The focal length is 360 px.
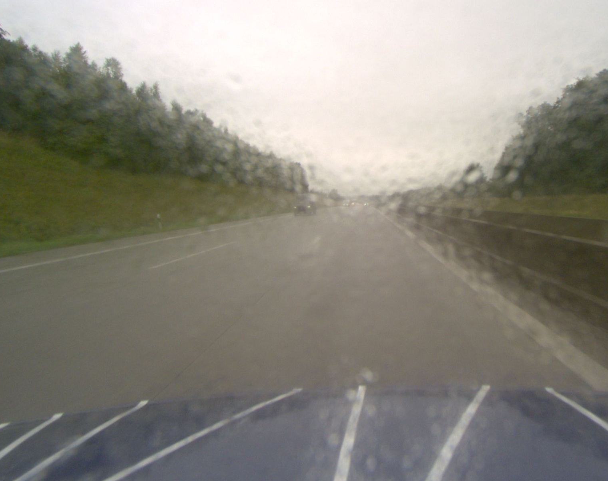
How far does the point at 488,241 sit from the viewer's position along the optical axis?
24.8ft

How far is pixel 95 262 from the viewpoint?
12.5 metres

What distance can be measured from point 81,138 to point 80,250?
77.2ft

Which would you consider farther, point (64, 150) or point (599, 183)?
point (599, 183)

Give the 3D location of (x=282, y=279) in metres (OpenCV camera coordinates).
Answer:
(-0.37, 0.81, 8.12)

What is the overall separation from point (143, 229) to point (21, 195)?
638cm

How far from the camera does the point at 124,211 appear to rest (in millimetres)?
28029

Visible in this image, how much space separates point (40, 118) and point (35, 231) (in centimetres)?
2129

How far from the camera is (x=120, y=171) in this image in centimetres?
3924

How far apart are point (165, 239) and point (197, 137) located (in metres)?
40.8

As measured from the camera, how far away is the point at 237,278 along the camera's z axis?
8537 mm

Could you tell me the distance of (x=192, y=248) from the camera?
15.0 meters

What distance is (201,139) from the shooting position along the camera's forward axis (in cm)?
5635

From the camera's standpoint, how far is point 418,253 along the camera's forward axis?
1070 cm

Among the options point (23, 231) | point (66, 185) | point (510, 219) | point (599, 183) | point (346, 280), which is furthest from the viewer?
point (599, 183)

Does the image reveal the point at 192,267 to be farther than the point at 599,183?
No

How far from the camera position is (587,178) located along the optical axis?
52.3 meters

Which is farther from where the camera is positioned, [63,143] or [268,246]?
[63,143]

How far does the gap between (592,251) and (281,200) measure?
72.7m

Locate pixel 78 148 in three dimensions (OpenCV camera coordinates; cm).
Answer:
(-1915, -823, 3489)

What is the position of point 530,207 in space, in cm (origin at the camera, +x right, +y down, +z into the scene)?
(3588, -507, 5193)

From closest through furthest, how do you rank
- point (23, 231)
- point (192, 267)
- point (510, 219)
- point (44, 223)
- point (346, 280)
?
point (346, 280) → point (192, 267) → point (510, 219) → point (23, 231) → point (44, 223)

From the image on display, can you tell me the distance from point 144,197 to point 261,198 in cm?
3372
